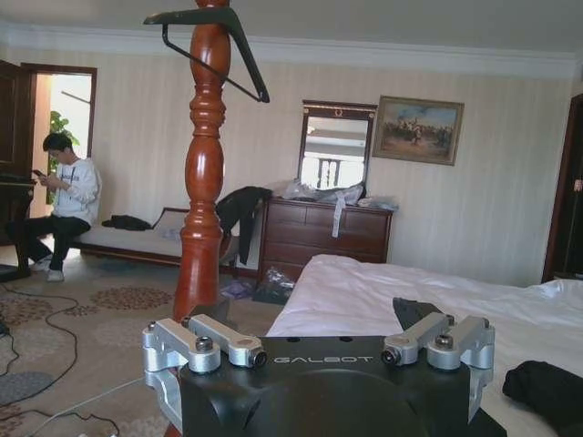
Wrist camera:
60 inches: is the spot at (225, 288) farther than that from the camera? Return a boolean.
true
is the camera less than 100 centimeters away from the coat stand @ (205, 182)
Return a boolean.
true
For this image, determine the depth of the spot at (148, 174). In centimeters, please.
392.7
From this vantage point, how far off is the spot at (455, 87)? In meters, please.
3.469
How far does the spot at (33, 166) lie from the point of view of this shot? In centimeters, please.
419.9
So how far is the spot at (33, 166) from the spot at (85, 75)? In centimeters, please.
125.7
